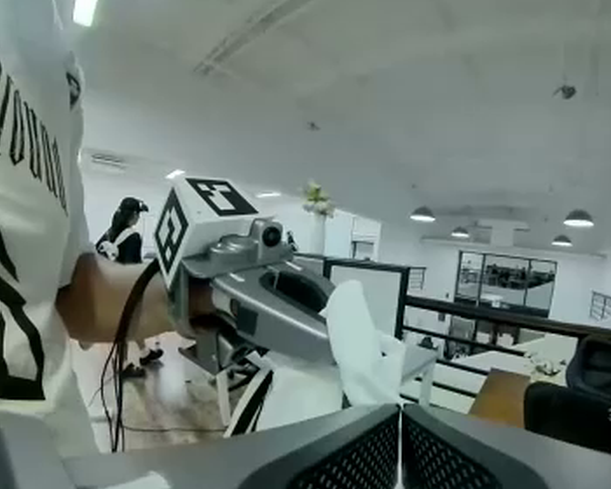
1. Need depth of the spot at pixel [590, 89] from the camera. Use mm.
about 1653 mm
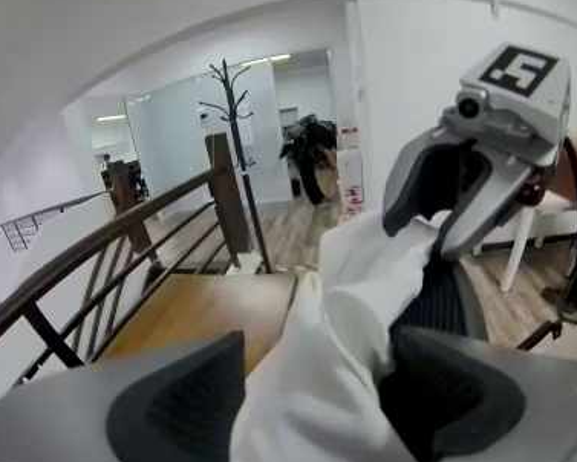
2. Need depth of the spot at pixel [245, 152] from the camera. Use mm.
about 3843 mm
